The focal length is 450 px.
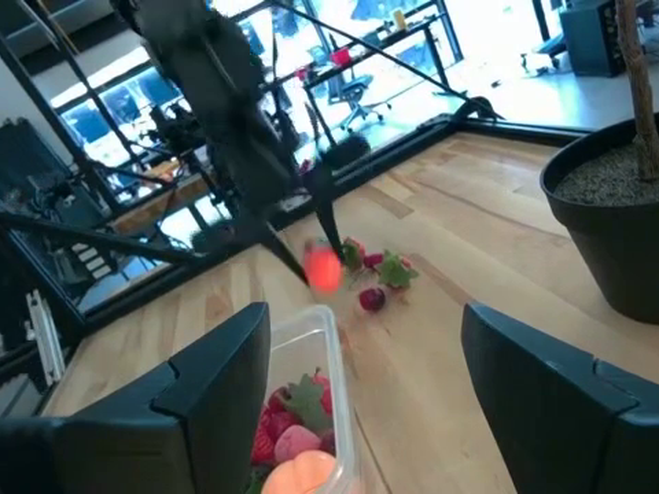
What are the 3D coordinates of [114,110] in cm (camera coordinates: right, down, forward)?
(-148.7, -94.6, 311.0)

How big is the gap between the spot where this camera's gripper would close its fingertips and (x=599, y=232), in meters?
0.20

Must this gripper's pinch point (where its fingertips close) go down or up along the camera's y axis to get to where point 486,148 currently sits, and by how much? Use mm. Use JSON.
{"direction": "up", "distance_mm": 161}

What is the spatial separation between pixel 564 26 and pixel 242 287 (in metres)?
3.55

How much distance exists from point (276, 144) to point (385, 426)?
229 millimetres

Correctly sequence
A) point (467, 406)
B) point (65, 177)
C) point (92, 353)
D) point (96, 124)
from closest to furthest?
point (467, 406), point (92, 353), point (65, 177), point (96, 124)

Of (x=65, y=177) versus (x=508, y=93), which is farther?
(x=508, y=93)

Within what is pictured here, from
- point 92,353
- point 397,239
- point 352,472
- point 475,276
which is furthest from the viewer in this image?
point 92,353

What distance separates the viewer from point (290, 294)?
0.53 m

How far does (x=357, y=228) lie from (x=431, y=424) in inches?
14.01

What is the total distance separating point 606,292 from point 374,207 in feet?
1.25

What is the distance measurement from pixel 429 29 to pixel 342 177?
3401 mm

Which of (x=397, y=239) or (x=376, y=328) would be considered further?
(x=397, y=239)

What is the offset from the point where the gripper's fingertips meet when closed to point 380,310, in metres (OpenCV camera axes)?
(0.036, 0.041, 0.309)

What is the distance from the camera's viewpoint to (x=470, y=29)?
12.014 feet

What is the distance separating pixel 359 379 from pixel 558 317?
15.3 cm

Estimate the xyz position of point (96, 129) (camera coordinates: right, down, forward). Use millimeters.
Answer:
(-1627, -821, 3142)

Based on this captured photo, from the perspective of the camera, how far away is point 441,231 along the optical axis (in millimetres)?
496

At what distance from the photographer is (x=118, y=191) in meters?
2.05

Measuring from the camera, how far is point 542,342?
3.25 inches

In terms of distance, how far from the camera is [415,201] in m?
0.60

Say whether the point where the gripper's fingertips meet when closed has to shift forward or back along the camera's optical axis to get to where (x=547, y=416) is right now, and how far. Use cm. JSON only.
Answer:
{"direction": "back", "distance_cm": 3.6}

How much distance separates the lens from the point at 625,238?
235mm

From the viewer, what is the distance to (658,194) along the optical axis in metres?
0.24

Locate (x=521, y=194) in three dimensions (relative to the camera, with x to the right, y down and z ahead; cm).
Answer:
(20.9, -5.8, 48.5)

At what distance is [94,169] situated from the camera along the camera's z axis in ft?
6.65

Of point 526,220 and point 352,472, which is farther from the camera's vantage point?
point 526,220
